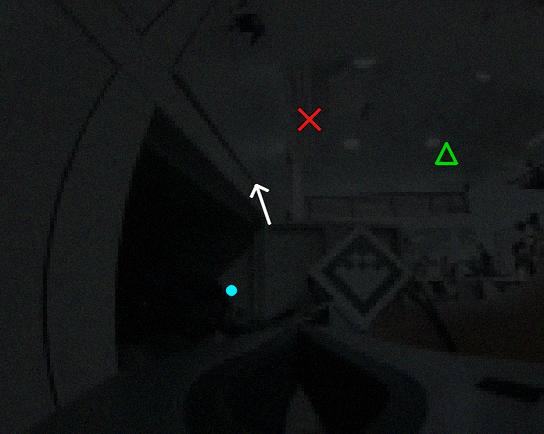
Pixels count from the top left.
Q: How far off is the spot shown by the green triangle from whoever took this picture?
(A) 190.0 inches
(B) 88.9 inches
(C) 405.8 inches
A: (A) 190.0 inches
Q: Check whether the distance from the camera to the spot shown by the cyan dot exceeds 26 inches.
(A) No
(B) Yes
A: (A) No
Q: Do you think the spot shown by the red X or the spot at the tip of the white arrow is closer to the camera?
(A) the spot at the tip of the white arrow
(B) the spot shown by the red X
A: (A) the spot at the tip of the white arrow
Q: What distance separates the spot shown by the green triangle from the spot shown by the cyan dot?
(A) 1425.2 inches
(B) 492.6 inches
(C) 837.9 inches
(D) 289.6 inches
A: (D) 289.6 inches
